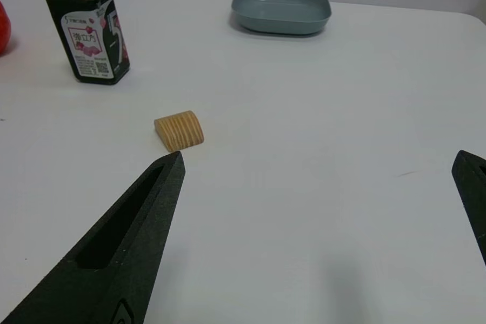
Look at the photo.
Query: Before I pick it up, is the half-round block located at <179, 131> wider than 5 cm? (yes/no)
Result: no
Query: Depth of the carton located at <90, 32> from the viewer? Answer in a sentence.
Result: From where the picture was taken, the carton located at <90, 32> is about 30.9 cm away.
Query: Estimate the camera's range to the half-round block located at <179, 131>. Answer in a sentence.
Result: The half-round block located at <179, 131> lies at roughly 27.8 cm from the camera.
